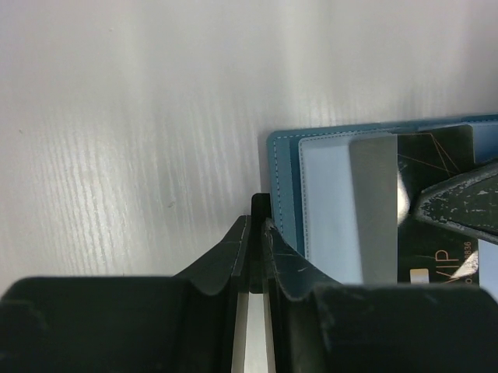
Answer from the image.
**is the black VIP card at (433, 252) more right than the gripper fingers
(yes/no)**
yes

